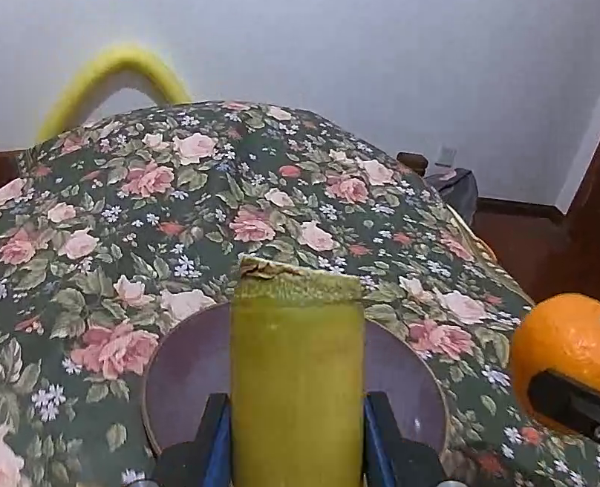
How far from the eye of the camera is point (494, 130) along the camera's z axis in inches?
71.56

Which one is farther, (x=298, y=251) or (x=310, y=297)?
(x=298, y=251)

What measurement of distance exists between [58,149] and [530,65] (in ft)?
5.92

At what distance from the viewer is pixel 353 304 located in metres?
0.10

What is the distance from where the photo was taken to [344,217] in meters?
0.54

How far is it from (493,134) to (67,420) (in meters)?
1.97

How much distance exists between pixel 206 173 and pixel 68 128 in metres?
1.02

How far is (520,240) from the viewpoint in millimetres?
1981

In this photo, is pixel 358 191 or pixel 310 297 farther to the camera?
pixel 358 191

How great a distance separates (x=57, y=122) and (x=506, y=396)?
1.42 meters

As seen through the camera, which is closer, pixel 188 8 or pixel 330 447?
pixel 330 447

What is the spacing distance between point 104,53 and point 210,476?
1413mm

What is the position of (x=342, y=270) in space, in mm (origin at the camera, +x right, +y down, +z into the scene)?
(42, 27, 453)

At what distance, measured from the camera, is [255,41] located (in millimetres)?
1343

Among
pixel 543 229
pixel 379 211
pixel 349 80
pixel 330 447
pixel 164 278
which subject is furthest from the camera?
pixel 543 229

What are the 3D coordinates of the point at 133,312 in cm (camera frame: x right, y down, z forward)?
(-13.0, 5.1, 33.6)

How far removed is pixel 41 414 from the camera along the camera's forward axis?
0.726ft

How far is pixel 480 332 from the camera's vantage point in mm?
382

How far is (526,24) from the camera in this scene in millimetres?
1536

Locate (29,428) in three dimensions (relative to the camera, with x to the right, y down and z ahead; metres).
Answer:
(-0.155, 0.101, 0.210)

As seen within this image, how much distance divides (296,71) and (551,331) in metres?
1.42

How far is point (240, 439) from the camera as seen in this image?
9.5cm

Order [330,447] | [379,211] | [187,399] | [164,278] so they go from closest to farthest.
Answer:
[330,447] < [187,399] < [164,278] < [379,211]
